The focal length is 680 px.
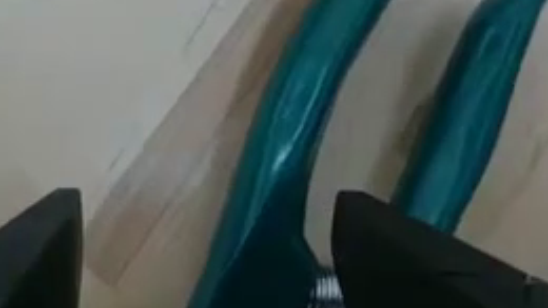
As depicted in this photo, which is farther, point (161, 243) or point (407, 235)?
point (161, 243)

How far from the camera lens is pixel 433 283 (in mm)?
82

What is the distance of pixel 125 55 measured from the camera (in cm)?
13.5

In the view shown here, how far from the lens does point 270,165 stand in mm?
134

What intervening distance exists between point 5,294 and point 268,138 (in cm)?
7.4

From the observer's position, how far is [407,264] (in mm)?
87

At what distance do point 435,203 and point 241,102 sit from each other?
43mm

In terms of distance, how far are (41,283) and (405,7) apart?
4.33 inches

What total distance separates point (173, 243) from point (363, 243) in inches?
2.01

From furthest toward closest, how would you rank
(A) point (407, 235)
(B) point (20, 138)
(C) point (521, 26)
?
(C) point (521, 26) → (B) point (20, 138) → (A) point (407, 235)

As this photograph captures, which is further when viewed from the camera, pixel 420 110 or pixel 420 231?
pixel 420 110

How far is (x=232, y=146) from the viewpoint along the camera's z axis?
0.143 meters

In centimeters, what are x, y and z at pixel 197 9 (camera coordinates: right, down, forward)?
(-1.6, -3.0, 14.0)

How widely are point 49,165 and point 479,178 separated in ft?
0.285

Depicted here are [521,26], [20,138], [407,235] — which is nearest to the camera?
[407,235]

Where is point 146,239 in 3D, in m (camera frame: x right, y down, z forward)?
(-0.026, 0.017, 0.136)

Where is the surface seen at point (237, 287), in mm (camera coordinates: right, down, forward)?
(-7, 25, 132)

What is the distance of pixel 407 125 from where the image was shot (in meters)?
0.158

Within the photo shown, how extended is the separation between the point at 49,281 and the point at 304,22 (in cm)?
8.1

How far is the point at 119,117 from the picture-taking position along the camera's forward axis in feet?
0.440

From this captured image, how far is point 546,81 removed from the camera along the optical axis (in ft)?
0.565

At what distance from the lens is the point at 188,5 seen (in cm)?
14.0

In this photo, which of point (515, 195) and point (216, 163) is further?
point (515, 195)
